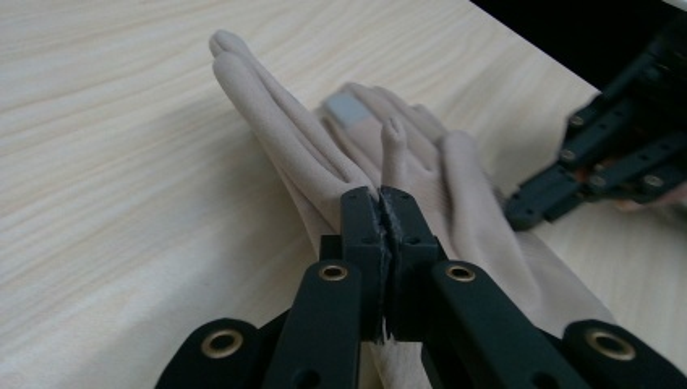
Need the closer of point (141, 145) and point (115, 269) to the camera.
Between point (141, 145) and point (115, 269), the one closer to the camera is point (115, 269).
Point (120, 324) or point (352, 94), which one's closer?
Depth-wise, of point (352, 94) and point (120, 324), the nearer is point (120, 324).
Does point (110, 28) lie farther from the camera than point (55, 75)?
Yes.
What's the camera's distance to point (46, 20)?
The depth of point (46, 20) is 203mm.
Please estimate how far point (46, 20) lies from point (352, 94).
The distance of point (46, 20) from point (352, 94) is about 183mm.
